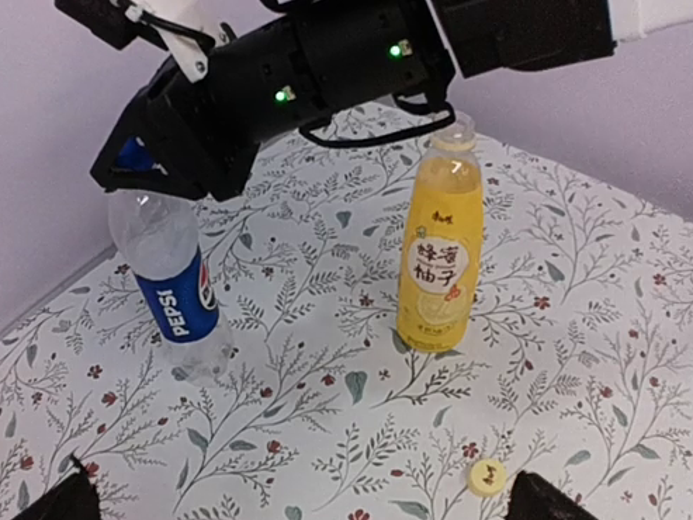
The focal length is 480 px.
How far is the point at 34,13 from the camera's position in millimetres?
373

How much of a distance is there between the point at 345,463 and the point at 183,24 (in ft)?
1.069

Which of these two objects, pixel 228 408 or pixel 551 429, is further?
pixel 228 408

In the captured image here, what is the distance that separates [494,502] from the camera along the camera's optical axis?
0.326m

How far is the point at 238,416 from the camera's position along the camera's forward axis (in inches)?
15.41

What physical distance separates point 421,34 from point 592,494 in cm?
35.2

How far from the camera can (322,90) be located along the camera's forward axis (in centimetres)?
20.7

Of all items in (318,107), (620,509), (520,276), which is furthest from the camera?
(520,276)

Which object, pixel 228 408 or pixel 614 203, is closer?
pixel 228 408

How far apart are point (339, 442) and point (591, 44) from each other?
33.0cm

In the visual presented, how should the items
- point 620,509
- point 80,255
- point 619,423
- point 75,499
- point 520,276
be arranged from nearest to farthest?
point 75,499, point 620,509, point 619,423, point 520,276, point 80,255

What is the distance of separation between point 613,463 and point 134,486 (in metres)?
0.401

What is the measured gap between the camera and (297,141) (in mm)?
710

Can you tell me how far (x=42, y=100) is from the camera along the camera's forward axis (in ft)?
1.393

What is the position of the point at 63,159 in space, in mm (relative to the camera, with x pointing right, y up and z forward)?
(-322, 117, 476)

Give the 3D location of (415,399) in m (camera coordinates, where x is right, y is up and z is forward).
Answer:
(0.060, -0.119, 0.397)

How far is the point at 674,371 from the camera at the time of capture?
15.34 inches

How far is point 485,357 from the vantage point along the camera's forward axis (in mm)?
423

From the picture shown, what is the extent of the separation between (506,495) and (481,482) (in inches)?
1.01

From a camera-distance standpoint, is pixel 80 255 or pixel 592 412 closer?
pixel 592 412

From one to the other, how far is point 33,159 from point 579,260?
623mm

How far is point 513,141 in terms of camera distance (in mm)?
733

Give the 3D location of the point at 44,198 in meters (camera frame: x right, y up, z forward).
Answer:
(-0.347, 0.072, 0.474)
